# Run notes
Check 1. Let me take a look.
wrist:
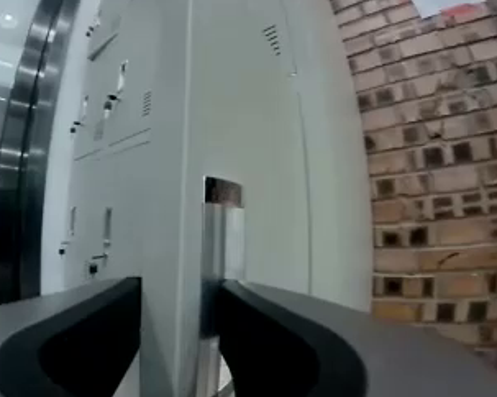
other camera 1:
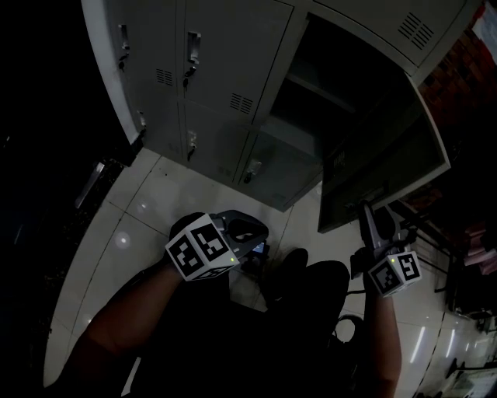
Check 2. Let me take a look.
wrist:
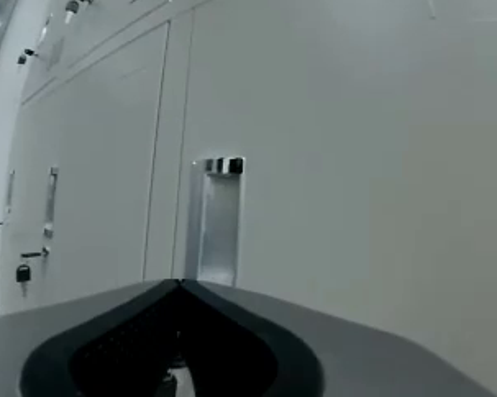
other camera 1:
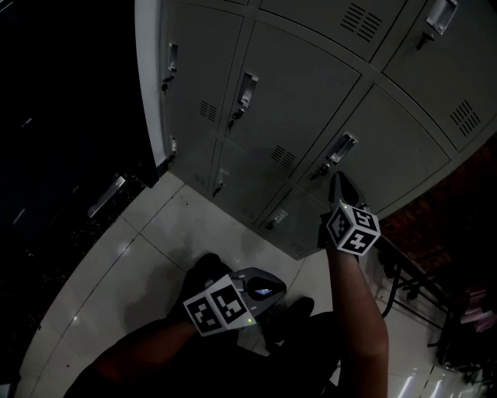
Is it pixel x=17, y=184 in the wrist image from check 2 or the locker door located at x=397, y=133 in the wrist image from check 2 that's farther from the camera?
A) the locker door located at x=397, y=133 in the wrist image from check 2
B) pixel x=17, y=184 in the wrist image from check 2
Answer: B
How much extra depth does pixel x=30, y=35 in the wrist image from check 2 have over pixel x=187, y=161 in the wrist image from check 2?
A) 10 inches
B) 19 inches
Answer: A
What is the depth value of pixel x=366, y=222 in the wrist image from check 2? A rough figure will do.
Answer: 5 inches.
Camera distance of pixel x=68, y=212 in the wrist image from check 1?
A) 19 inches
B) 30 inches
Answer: B
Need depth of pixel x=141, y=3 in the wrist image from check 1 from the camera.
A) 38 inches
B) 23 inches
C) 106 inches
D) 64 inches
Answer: B
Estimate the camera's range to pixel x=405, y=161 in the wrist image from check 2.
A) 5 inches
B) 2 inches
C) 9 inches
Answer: A
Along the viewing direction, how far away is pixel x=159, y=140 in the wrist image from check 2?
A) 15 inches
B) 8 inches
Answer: B
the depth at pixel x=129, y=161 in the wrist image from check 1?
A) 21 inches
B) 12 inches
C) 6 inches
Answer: A
